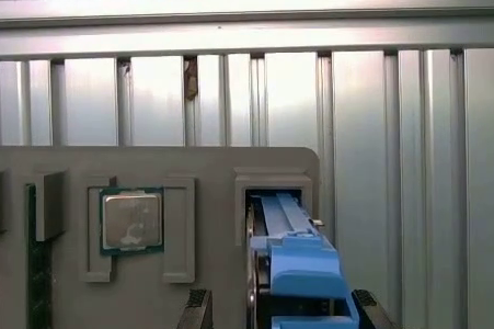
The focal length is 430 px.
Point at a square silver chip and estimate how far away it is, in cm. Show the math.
Pixel: (130, 211)
Edge pixels: (131, 191), (131, 250)
Size in pixels = 250 - 191 = 59 px
Real size ≈ 3.3 cm
Distance from the camera = focal length × real size / size in pixels = 430 × 3.3 / 59 = 24.1 cm
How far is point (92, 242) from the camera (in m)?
0.244
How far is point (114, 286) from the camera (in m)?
0.252
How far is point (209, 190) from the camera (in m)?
0.251
